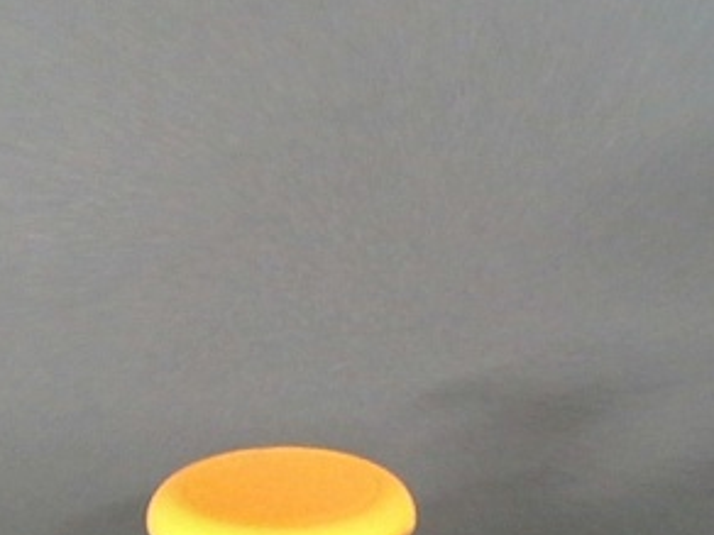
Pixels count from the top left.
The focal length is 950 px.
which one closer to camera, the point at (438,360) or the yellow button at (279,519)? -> The yellow button at (279,519)
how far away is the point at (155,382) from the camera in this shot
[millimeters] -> Around 220 mm
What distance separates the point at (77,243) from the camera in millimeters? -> Around 217 mm
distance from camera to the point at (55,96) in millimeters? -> Around 214 mm
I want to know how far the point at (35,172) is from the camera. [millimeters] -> Around 216 mm
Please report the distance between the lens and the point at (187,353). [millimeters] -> Around 219 mm
